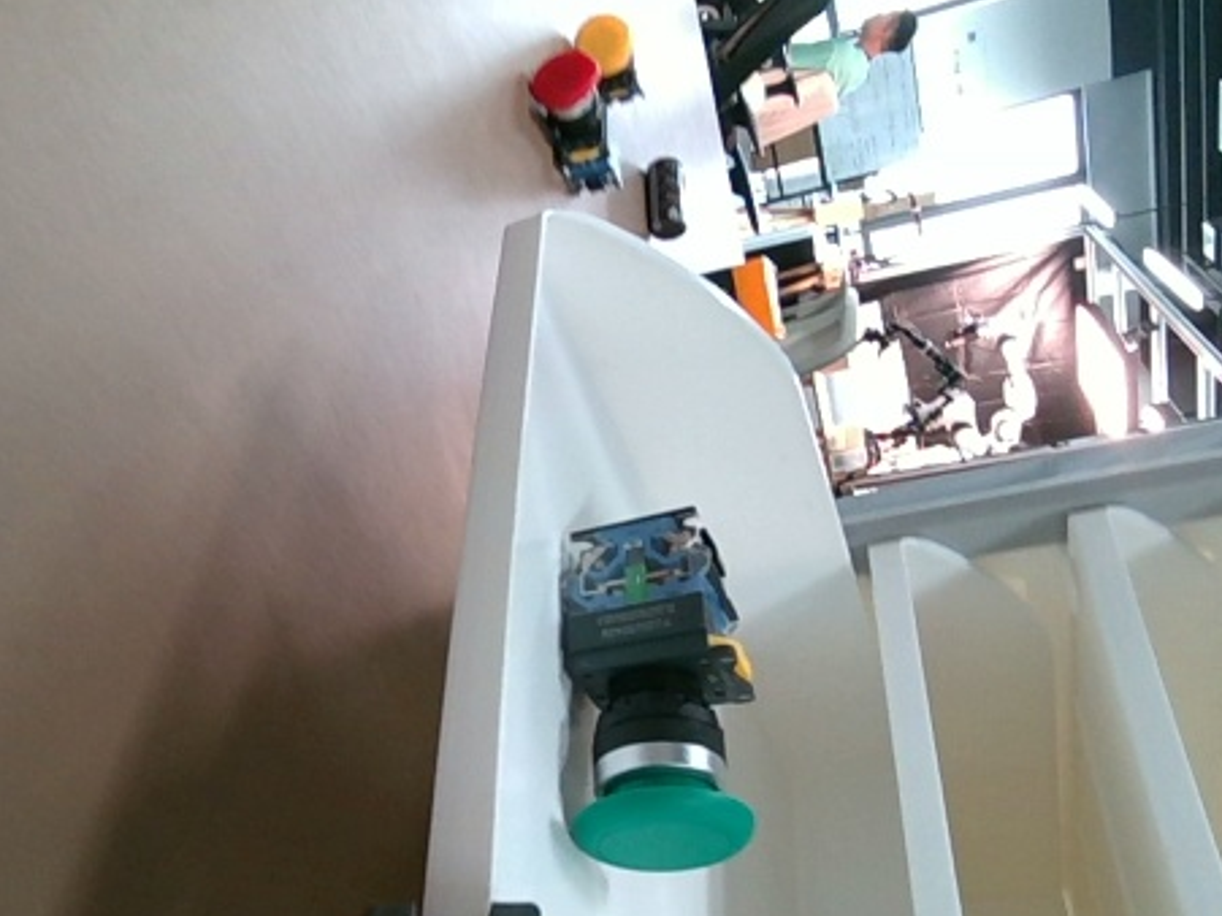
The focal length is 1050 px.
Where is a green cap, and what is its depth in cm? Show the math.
Position in the image: (657, 817)
Edge pixels: (575, 821), (754, 821)
Span in pixels = 754 − 575 = 179 px
Real span ≈ 3.8 cm
Distance = focal length × real span / span in pixels = 1050 × 3.8 / 179 = 22.3 cm
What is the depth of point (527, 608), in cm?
23.6
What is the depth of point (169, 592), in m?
0.239
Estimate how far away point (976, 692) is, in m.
0.415
